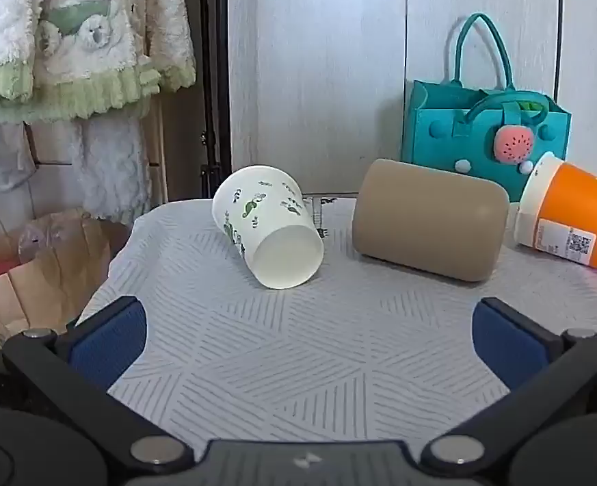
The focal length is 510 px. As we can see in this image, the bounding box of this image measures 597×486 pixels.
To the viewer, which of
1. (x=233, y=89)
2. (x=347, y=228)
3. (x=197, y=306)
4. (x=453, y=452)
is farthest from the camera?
(x=233, y=89)

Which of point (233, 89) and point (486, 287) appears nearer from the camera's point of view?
point (486, 287)

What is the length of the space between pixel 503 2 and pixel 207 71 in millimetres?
660

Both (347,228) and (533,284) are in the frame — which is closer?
(533,284)

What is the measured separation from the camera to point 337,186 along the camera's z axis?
3.433ft

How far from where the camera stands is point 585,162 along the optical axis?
41.32 inches

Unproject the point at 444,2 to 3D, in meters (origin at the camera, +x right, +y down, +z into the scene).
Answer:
(0.289, -0.465, 0.890)

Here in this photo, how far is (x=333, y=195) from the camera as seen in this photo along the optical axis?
3.489 feet

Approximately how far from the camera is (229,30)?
0.903m

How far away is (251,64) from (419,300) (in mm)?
723

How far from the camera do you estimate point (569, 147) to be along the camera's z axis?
1.031m

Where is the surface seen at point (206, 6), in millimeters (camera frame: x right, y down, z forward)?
(-214, -539, 1071)

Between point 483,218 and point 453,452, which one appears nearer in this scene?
point 453,452

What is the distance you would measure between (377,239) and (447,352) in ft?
0.352

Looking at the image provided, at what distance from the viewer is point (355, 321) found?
0.320 meters

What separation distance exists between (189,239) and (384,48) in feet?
2.242

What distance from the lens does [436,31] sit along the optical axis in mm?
915

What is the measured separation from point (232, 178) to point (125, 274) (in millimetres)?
112

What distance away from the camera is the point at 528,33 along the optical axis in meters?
0.917

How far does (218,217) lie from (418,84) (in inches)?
25.62

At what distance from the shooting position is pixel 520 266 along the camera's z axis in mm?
381

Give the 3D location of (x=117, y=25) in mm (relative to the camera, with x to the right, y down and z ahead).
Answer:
(-253, -294, 627)

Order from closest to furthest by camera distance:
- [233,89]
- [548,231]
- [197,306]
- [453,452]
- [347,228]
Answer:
1. [453,452]
2. [197,306]
3. [548,231]
4. [347,228]
5. [233,89]
